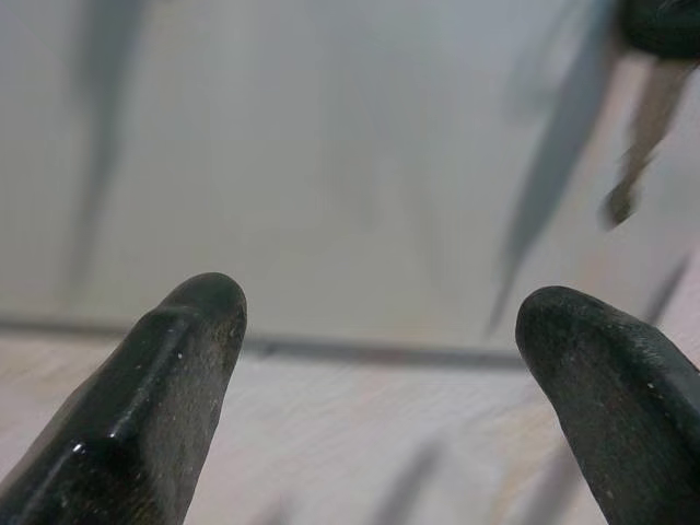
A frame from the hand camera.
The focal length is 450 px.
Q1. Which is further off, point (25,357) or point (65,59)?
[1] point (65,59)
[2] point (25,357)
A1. [2]

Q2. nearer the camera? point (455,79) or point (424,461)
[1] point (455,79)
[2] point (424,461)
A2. [1]

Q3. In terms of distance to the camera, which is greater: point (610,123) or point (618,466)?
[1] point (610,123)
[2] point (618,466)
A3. [1]

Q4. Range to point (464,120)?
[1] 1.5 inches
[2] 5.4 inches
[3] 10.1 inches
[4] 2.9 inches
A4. [2]

